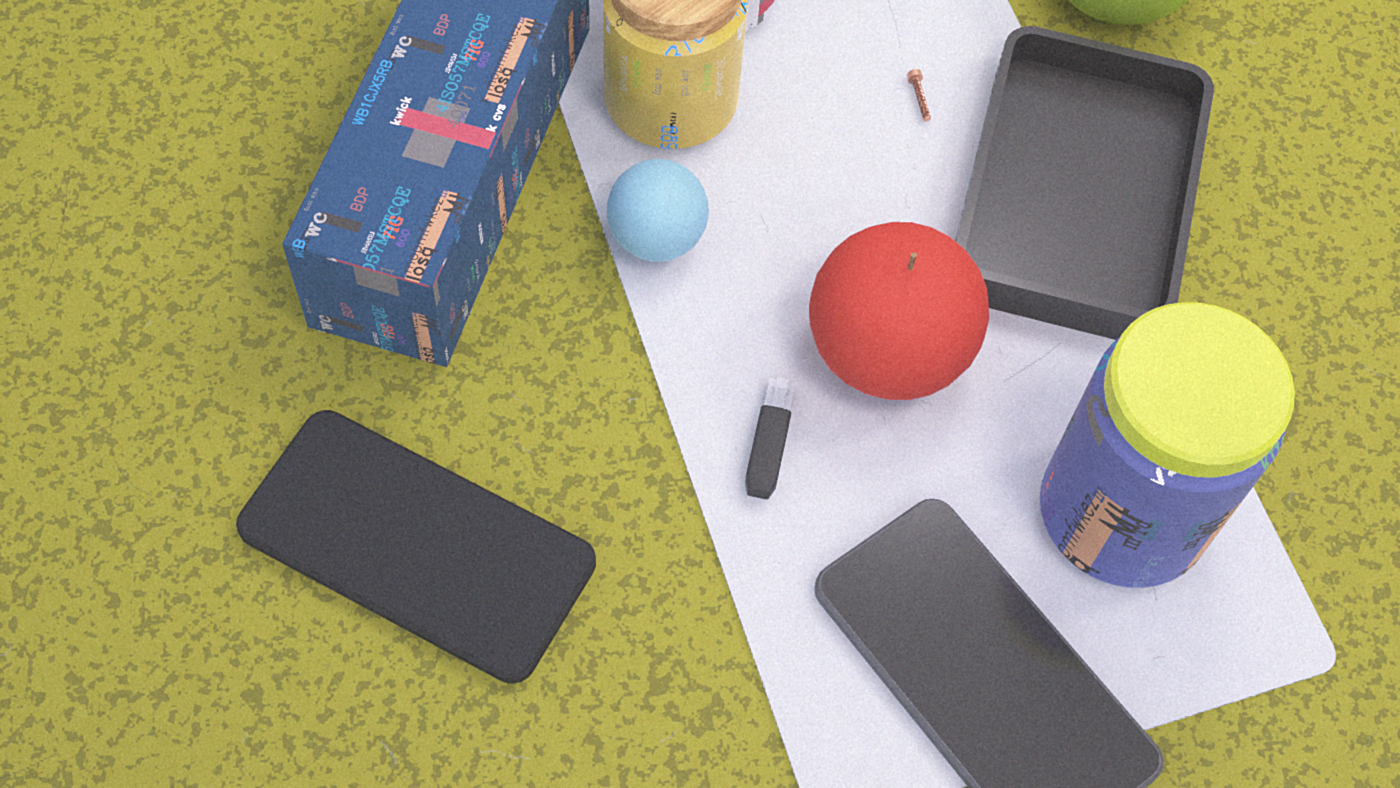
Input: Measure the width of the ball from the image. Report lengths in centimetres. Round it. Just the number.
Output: 5
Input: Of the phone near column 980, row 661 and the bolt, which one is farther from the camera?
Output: bolt
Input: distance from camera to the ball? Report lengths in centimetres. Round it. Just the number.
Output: 79
